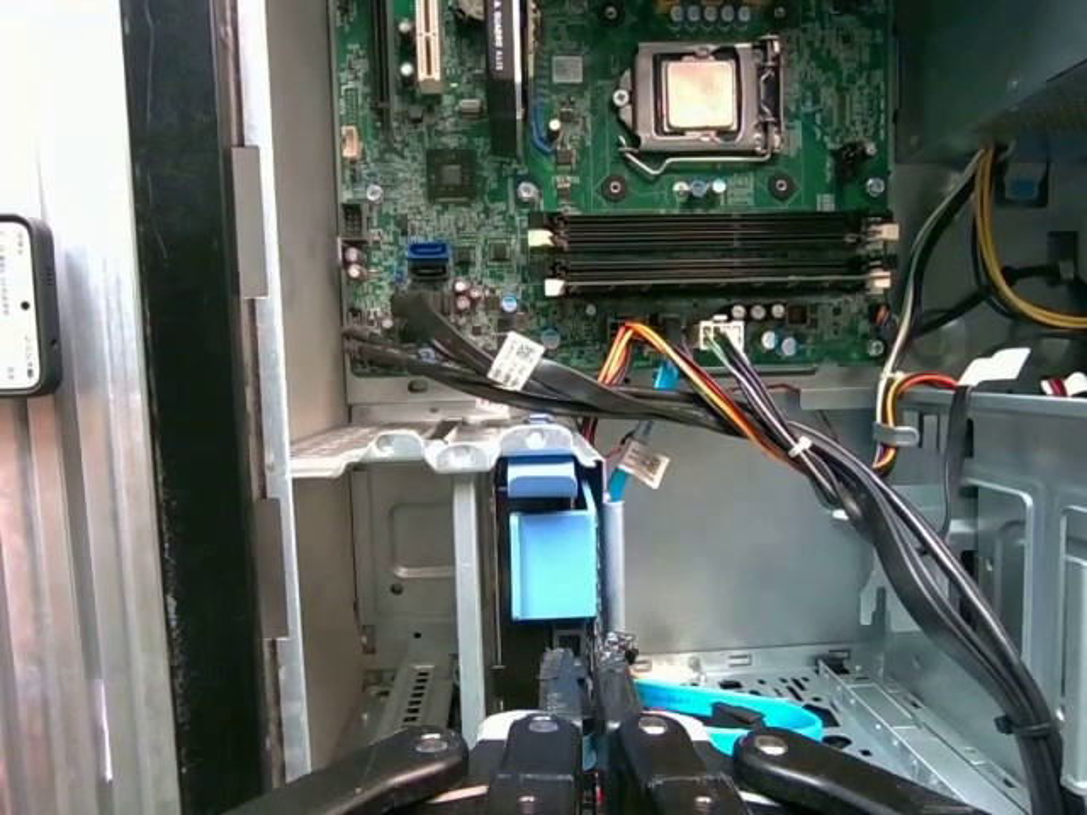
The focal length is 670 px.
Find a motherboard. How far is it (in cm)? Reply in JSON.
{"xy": [571, 168], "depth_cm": 29.4}
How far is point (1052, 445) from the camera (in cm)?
21.4
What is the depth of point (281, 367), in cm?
14.6
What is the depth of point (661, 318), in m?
0.28
